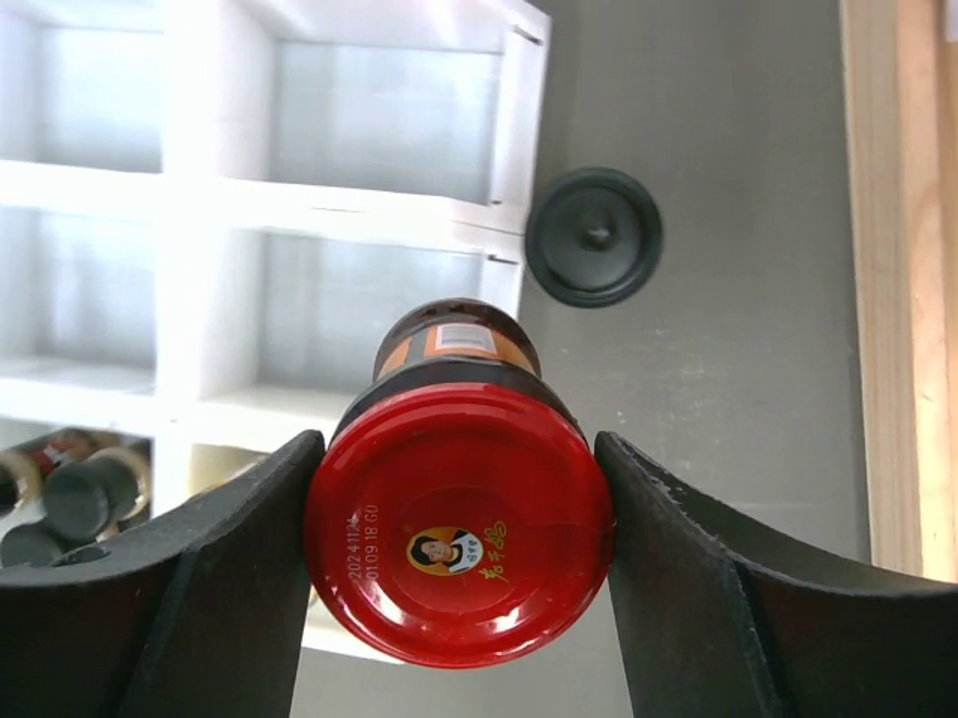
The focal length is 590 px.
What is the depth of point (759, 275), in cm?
35.3
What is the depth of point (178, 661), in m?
0.068
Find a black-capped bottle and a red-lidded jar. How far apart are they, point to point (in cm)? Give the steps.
Black-capped bottle: pixel (92, 494), depth ~ 30.0 cm
Red-lidded jar: pixel (460, 522), depth ~ 11.9 cm
Gap in the image plane ~ 19.9 cm
Depth gap = 30.0 - 11.9 = 18.1 cm
Distance = sqrt(gap in the image plane**2 + depth gap**2) = sqrt(19.9**2 + 18.1**2) = 26.9 cm
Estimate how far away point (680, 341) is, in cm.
36.3
